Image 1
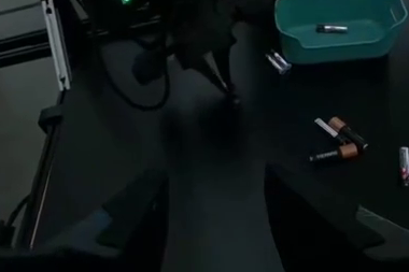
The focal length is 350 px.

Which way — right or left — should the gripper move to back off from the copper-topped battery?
left
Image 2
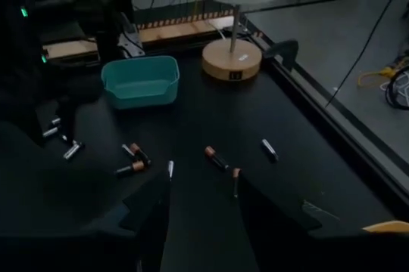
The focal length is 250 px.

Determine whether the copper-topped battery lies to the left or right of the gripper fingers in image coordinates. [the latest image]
left
